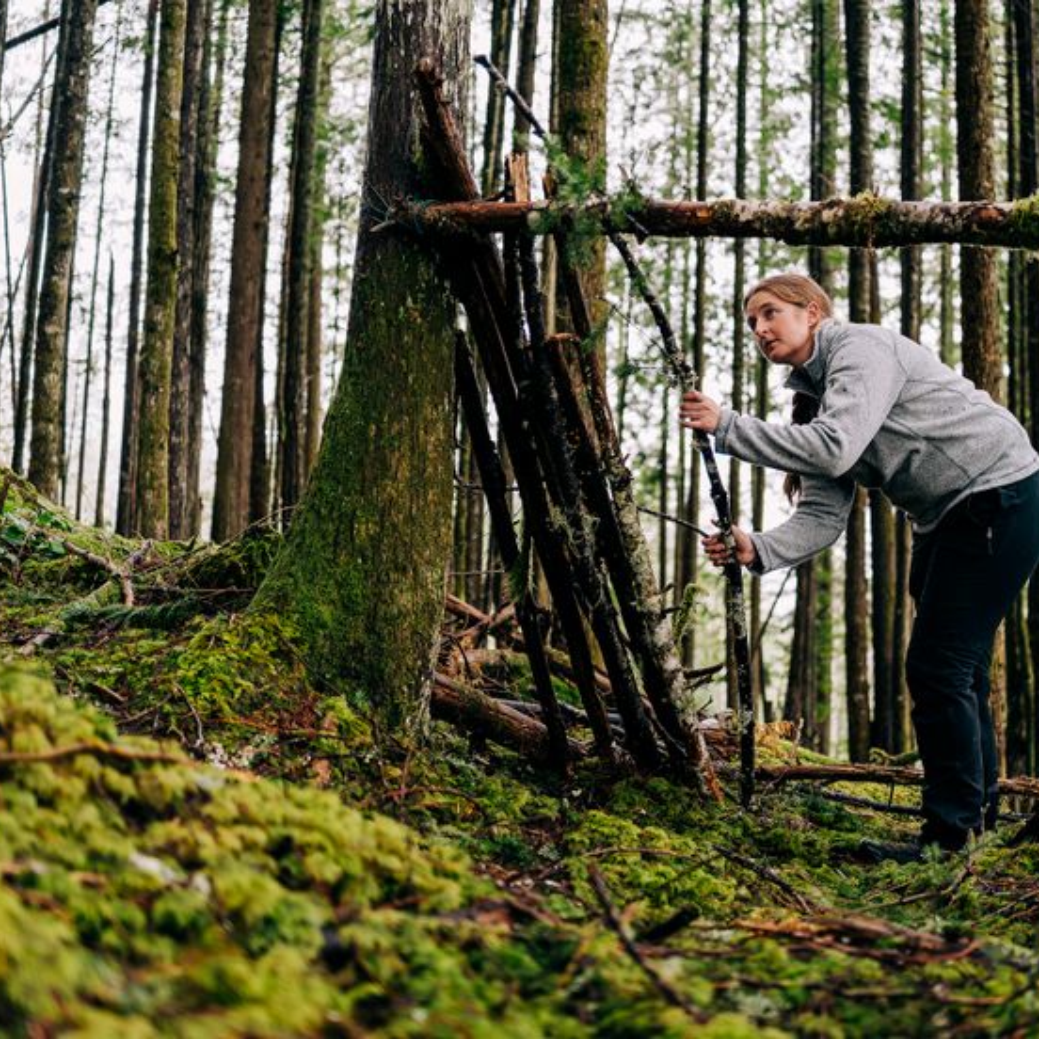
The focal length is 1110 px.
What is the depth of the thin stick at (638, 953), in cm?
175.2
